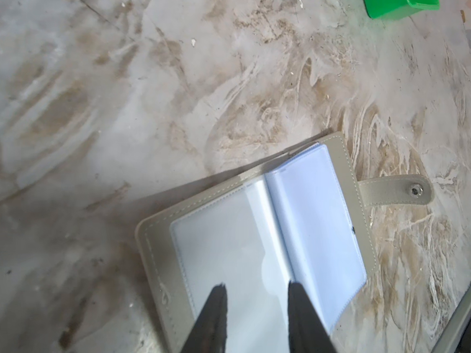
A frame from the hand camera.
Figure out the distance from the fingertips to the card holder located at (229,247). Roughly is fine. Tell me briefly.
=> The card holder located at (229,247) is 4 centimetres away.
